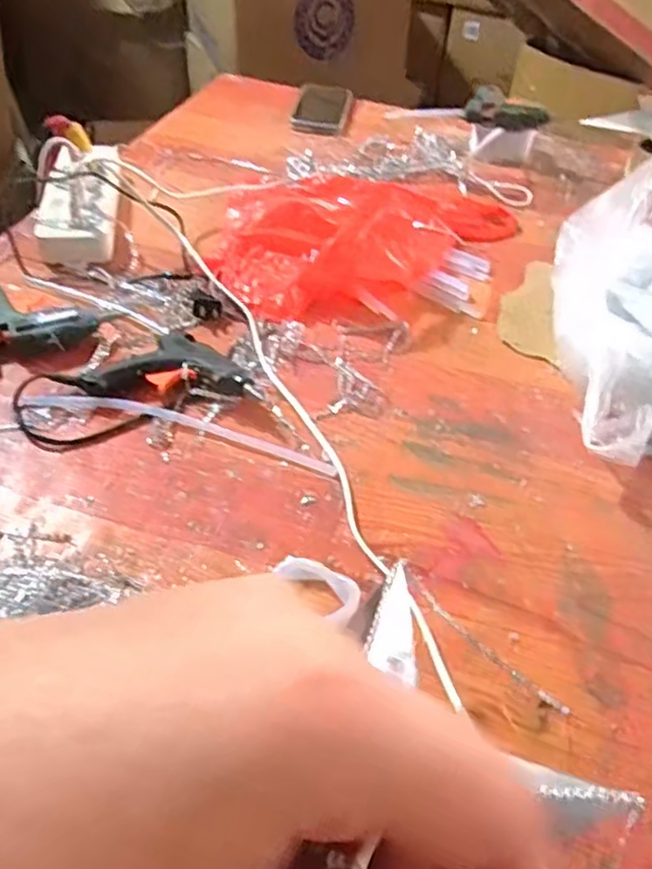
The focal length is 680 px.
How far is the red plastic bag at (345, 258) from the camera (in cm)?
73.8
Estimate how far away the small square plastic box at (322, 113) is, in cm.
100.3
